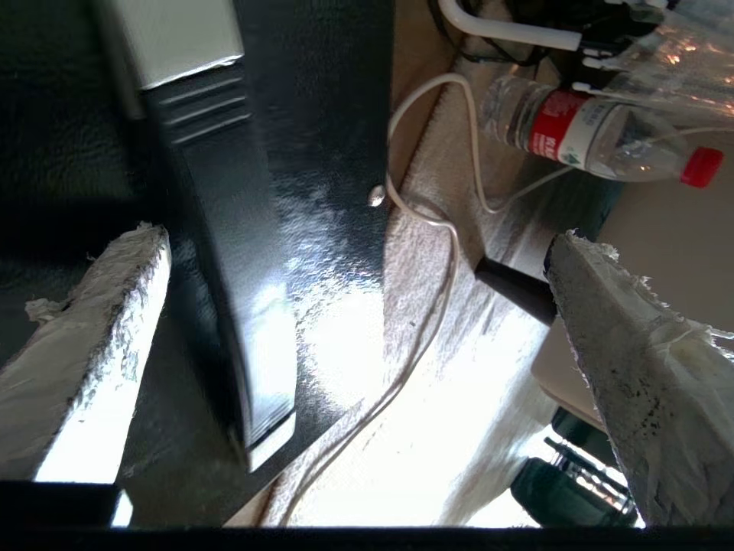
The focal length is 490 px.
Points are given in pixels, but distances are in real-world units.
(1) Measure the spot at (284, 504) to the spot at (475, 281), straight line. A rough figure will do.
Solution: 369 millimetres
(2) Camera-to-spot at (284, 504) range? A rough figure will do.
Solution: 573 millimetres
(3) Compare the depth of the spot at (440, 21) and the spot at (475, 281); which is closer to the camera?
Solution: The spot at (440, 21)
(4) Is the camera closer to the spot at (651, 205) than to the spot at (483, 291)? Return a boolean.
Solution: True
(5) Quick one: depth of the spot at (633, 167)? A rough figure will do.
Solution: 433 millimetres
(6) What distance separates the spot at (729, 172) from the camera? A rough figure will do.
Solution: 505 millimetres
